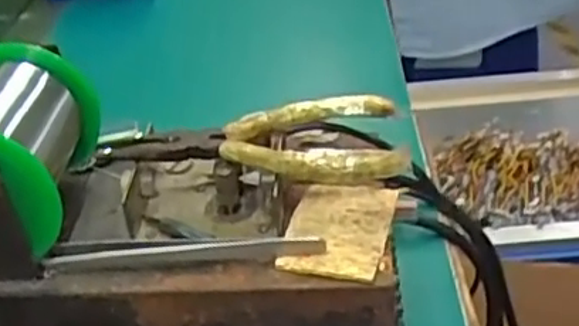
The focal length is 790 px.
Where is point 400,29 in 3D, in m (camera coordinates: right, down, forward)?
(0.209, -0.252, 1.501)

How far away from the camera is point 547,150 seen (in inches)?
45.13

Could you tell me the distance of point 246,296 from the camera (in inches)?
12.27

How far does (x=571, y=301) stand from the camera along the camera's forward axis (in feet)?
3.23

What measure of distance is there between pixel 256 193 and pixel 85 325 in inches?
3.58

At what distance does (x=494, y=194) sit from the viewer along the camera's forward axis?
3.476ft

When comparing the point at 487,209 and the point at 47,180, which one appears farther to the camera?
the point at 487,209

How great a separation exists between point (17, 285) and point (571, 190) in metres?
0.88

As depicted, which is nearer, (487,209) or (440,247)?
(440,247)

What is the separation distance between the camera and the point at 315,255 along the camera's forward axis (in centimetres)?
31.7

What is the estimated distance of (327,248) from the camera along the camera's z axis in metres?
0.32

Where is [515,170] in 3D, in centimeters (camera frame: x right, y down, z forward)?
(30.4, 1.0, 109.6)

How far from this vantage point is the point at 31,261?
1.040 feet

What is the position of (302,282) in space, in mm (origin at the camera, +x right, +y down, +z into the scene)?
(5, 46, 310)

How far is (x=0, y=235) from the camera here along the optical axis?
31.0 centimetres

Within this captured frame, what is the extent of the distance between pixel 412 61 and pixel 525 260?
2.234 ft

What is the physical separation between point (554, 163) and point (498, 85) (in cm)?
25.2

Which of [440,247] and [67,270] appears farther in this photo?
[440,247]

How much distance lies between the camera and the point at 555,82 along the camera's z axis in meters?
1.32

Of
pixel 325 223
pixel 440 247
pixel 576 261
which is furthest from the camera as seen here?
pixel 576 261

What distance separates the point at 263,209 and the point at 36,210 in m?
0.10

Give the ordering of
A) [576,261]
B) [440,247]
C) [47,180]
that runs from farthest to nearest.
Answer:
[576,261] → [440,247] → [47,180]

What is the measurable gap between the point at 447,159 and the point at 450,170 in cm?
1.8
